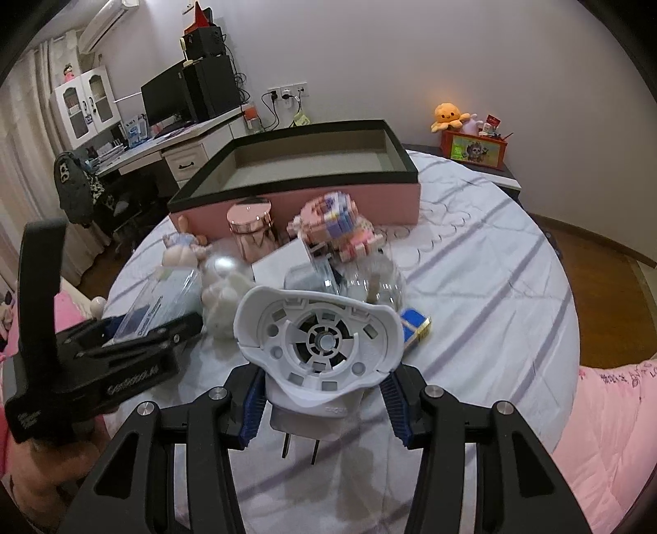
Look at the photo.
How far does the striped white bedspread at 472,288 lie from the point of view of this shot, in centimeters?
approx. 18.4 cm
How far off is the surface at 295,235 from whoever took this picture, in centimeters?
approx. 23.2 cm
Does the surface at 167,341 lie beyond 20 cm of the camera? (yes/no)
no
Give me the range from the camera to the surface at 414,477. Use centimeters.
approx. 10.5 cm
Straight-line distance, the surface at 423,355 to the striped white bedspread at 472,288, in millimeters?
approx. 78 mm
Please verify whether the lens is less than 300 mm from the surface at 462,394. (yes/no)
yes
